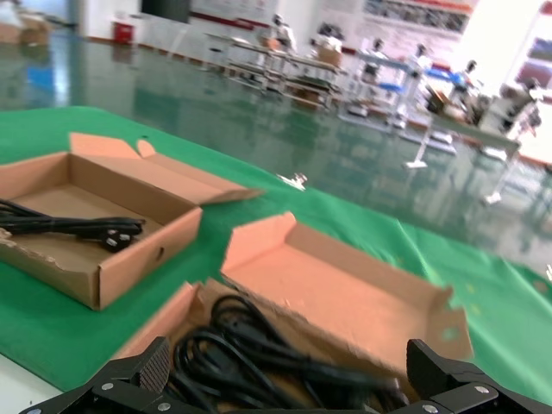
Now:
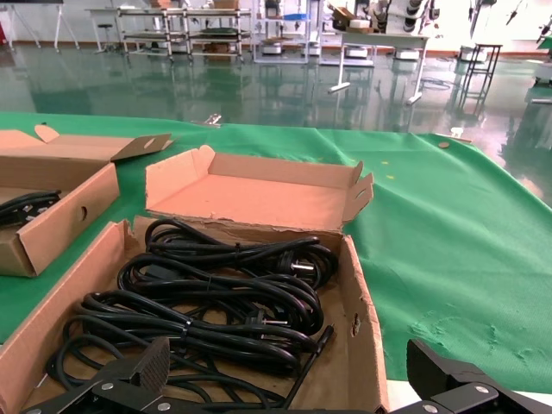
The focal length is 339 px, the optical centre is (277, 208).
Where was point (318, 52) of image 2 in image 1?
[402, 124]
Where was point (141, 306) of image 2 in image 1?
[194, 399]
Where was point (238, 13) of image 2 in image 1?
[336, 70]
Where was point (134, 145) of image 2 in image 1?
[225, 195]
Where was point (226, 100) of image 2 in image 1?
[300, 144]
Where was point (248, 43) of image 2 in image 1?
[338, 99]
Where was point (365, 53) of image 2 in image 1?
[449, 139]
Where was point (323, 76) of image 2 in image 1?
[400, 148]
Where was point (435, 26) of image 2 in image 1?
[534, 134]
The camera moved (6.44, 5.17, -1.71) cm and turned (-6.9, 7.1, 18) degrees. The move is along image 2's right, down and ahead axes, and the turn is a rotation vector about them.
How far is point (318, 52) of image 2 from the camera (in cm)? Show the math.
Same point in image 1: (402, 124)
Lens distortion: small
Corrected for the turn = (402, 124) rotated by (6.9, -7.1, -18) degrees = (323, 54)
Shift in x = 323 - 318 = 5 px, too small to triangulate
Depth by eye: about 470.4 cm
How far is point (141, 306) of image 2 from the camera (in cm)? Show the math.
Same point in image 1: (194, 399)
Lens distortion: small
Corrected for the turn = (194, 399) rotated by (6.9, -7.1, -18) degrees = (211, 375)
Shift in x = 211 - 141 = 70 px
Pixels from centre = 211 - 277 = -66 px
Depth = (focal length * move right - pixels from centre * move ahead) / shift = (339 * 6.44 - (-66) * (-1.71)) / 70 = (2183.16 - 112.86) / 70 = 2070.3 / 70 = 29.6 cm
